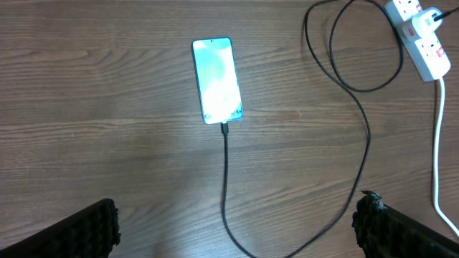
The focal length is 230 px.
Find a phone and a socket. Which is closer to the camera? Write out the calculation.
Phone: pixel (212, 49), depth ≈ 43.8 cm
Socket: pixel (424, 49), depth ≈ 50.8 cm
Comparison: 43.8 < 50.8
Answer: phone
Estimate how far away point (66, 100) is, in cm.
39.8
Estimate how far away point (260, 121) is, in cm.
46.3
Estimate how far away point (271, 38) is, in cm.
46.9
